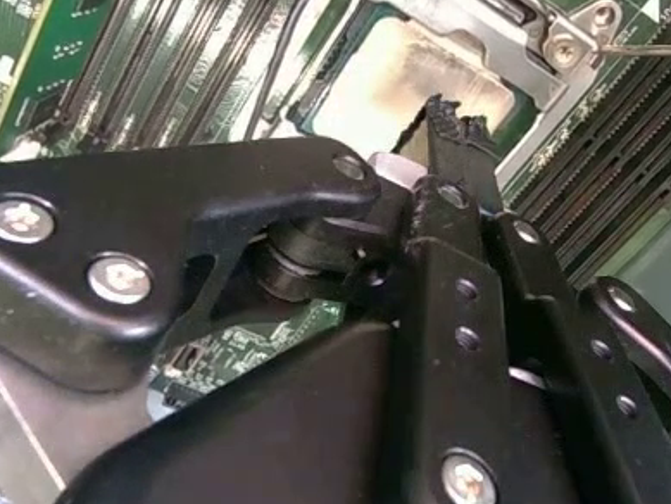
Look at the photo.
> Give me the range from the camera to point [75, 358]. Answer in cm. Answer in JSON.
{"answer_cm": 6.9}
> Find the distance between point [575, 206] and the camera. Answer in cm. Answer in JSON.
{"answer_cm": 19.9}
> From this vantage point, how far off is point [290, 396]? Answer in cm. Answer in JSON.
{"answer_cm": 7.3}
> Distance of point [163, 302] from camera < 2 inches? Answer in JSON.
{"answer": false}
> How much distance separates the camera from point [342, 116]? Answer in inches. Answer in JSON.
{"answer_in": 7.0}
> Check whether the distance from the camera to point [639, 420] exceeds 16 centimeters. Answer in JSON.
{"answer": false}
